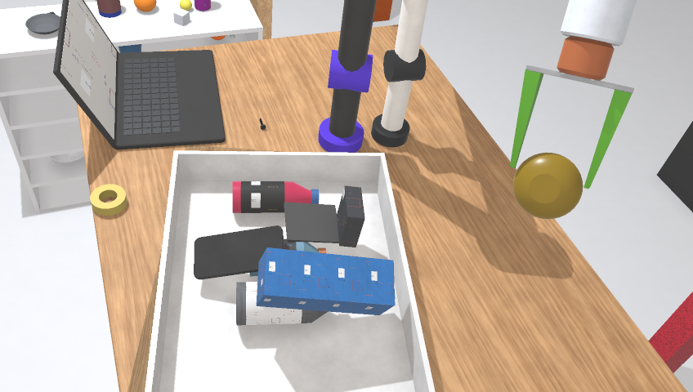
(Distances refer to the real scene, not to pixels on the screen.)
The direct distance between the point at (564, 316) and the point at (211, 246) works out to 24.5 inches.
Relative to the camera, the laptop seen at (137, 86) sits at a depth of 54.0 inches.
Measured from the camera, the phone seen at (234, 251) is 40.5 inches away.
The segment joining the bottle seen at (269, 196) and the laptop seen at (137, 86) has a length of 18.2 inches.
